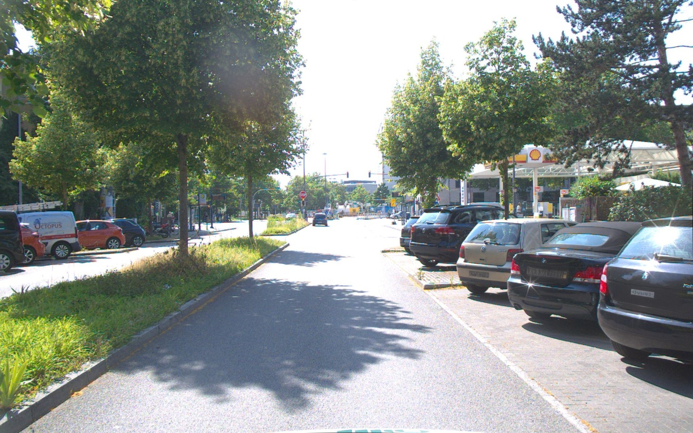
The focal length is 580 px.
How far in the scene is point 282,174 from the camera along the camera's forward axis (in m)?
24.7

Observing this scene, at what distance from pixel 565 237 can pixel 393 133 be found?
55.3 ft

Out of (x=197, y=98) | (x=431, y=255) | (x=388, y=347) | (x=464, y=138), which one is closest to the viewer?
(x=388, y=347)

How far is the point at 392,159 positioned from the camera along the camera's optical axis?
2555cm

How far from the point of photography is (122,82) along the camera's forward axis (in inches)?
468

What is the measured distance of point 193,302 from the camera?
9.41m

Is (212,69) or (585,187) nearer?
(212,69)

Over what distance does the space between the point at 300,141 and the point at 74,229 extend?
31.7 ft

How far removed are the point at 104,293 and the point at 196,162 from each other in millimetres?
5660

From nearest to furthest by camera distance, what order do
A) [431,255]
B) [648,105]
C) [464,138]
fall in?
[464,138], [431,255], [648,105]

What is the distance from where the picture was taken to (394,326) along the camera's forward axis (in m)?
8.15

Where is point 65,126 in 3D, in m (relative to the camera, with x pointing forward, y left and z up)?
(24.91, 12.27, 3.55)

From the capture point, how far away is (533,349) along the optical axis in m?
6.71

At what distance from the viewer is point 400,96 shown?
2487 cm

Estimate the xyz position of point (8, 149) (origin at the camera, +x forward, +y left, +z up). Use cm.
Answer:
(4669, 2755, 481)

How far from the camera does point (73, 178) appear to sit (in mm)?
25246

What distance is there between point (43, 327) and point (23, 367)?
1.33 meters

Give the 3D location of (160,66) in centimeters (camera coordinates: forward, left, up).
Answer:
(1203, 397, 288)

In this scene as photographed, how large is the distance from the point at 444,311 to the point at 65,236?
17.8 m

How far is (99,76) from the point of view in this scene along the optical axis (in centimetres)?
1227

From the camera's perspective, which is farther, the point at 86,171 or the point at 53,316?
the point at 86,171

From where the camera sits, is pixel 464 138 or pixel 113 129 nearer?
pixel 113 129

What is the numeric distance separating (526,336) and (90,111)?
1074 cm
